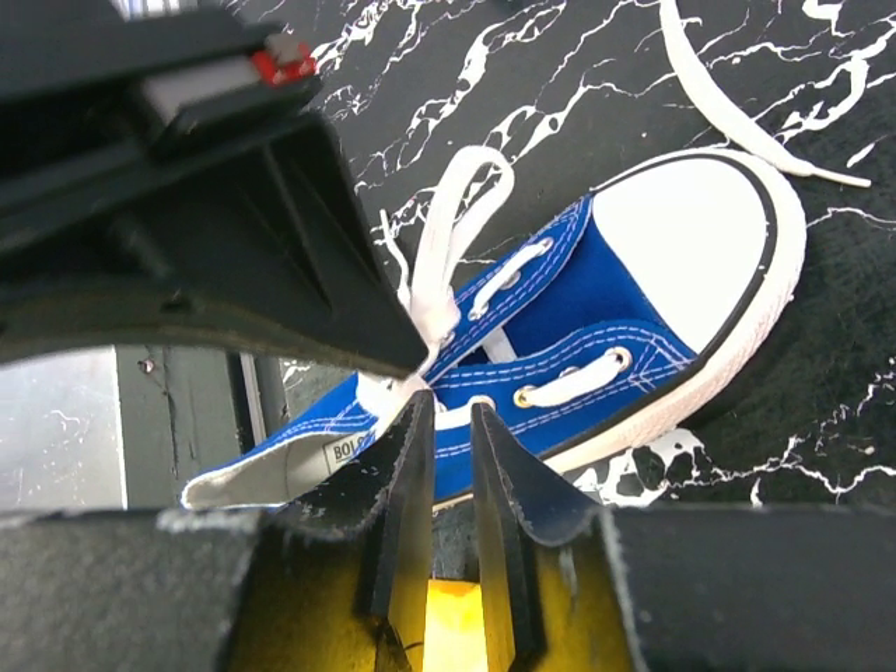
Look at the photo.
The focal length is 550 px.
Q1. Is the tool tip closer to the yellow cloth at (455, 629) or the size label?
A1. the yellow cloth

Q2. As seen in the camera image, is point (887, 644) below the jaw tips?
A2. Yes.

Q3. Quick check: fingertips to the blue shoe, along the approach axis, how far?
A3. Approximately 38 mm.

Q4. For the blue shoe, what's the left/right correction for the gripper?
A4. 52 mm right or so.

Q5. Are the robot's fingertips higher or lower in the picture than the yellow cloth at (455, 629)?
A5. In the picture, the robot's fingertips appear higher than the yellow cloth at (455, 629).

